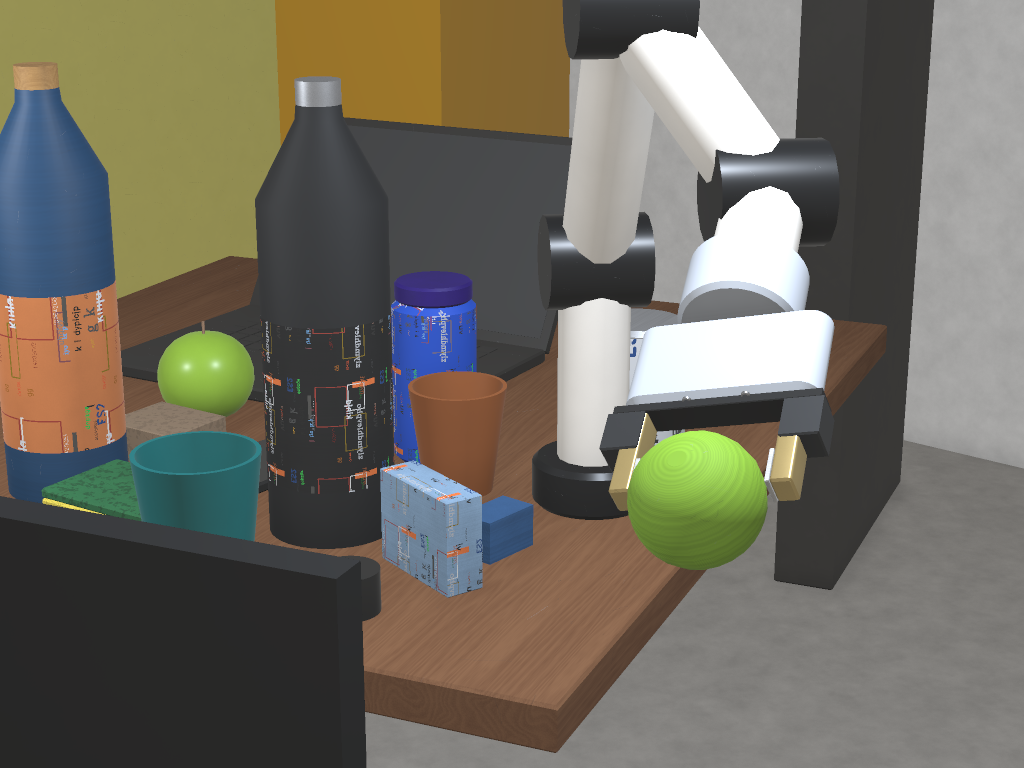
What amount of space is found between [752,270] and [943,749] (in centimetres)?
189.4

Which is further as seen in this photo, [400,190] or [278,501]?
[400,190]

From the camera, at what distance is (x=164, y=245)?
4430 mm

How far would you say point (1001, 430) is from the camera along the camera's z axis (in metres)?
3.893

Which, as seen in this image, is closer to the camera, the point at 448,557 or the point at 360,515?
the point at 448,557

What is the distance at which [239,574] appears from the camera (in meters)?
0.691

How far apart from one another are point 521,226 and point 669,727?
1.326 m

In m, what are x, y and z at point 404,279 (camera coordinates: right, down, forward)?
(-0.081, -0.079, 1.305)

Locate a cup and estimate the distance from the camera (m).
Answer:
(459, 425), 1.231 m

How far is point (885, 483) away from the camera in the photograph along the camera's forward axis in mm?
3622

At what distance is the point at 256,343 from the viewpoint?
1.607 meters

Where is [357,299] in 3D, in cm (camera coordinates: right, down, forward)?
(-10.1, -5.5, 112.6)

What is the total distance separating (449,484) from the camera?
1105 mm

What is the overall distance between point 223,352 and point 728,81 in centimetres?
53.7

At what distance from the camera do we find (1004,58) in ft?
12.101

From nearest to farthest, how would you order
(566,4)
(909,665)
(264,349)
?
1. (566,4)
2. (264,349)
3. (909,665)

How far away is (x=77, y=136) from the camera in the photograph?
1204 millimetres

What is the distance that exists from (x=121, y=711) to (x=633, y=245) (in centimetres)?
55.7
